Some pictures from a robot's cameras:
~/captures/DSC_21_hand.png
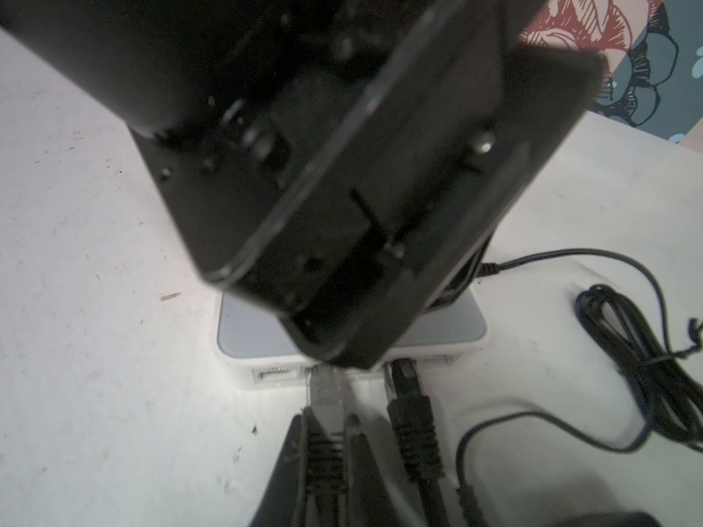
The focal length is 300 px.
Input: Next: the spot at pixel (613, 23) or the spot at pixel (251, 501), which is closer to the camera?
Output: the spot at pixel (251, 501)
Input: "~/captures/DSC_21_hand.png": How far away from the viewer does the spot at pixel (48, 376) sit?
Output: 9.9 centimetres
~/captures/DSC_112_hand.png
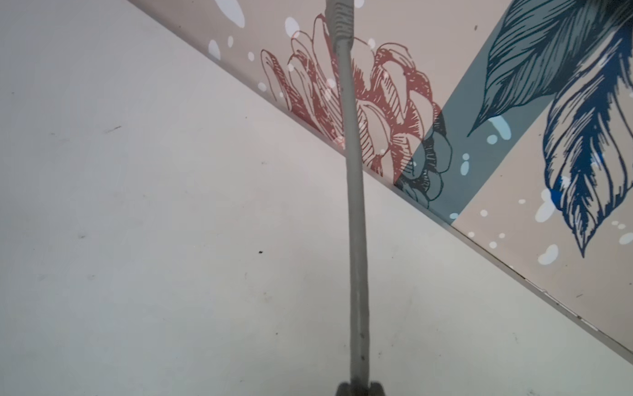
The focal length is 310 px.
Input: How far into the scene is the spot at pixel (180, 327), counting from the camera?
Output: 19.2 centimetres
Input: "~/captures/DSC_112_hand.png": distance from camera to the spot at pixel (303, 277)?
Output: 23.8 centimetres
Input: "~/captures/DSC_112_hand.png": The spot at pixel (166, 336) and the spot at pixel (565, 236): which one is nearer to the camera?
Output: the spot at pixel (166, 336)
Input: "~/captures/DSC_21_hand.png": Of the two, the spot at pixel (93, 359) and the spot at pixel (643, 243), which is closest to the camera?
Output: the spot at pixel (93, 359)
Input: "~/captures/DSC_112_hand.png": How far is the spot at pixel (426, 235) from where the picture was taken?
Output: 31.6 centimetres
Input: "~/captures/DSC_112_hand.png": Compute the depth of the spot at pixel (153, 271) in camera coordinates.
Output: 20.9 centimetres
